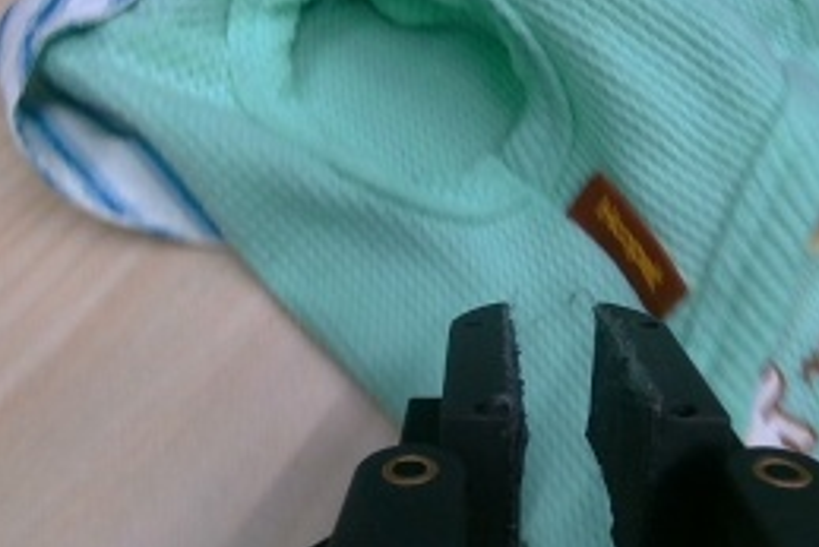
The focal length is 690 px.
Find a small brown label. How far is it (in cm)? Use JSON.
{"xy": [602, 210], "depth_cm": 12.2}
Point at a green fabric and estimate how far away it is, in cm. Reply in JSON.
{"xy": [384, 93], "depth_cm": 13.9}
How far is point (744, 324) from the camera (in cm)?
11.4
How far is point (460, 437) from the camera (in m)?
0.075
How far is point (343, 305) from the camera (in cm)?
12.7
